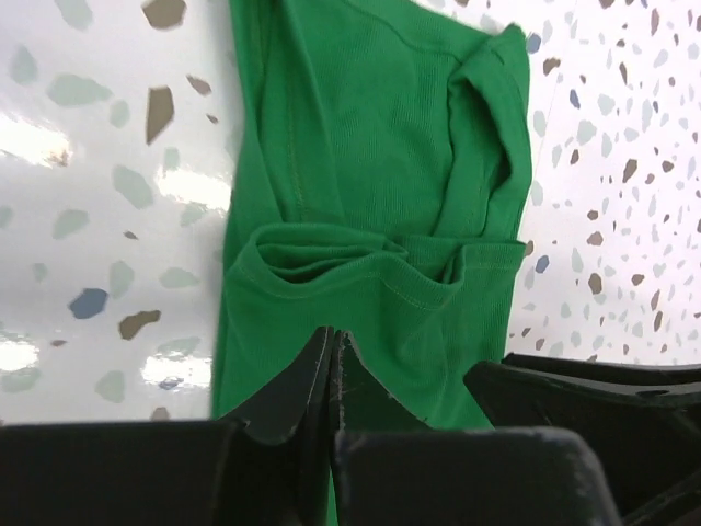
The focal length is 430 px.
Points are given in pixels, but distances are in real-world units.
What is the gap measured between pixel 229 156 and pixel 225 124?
0.050ft

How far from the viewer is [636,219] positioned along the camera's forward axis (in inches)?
14.79

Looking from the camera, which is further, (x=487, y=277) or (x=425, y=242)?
(x=487, y=277)

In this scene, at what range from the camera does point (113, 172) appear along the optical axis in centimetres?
18.7

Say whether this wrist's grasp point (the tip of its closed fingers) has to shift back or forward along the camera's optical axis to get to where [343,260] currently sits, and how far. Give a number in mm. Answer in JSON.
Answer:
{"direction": "forward", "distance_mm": 57}

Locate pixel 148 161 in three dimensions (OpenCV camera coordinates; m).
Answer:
(-0.095, -0.048, 0.193)

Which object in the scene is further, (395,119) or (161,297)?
(395,119)

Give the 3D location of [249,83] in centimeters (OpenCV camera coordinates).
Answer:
(-5.2, -8.8, 20.4)

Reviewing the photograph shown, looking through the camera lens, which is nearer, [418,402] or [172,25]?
[172,25]

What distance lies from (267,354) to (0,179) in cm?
13.3

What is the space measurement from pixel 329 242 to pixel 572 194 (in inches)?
8.79

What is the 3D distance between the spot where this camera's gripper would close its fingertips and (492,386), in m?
0.086

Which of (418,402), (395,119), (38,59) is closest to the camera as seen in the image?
(38,59)

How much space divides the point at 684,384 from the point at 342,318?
14.5cm

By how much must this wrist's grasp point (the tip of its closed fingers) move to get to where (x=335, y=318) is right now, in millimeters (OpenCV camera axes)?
(-3, 2, 70)

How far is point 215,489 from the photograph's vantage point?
0.138ft

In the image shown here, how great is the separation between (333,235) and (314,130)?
0.176 ft

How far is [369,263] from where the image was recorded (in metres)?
0.209

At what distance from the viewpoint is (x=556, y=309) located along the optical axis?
339 millimetres

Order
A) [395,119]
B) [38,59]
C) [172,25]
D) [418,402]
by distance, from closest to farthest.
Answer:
[38,59] < [172,25] < [395,119] < [418,402]

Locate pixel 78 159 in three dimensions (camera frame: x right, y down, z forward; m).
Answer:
(-0.119, -0.046, 0.180)

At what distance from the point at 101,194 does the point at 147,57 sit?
0.211 feet

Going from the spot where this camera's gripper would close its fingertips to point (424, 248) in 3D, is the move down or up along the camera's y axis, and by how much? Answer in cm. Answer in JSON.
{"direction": "up", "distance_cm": 3.5}

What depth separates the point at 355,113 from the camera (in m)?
0.229

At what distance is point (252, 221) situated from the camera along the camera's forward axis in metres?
0.207

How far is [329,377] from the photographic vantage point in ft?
0.337

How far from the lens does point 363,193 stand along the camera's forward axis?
0.234m
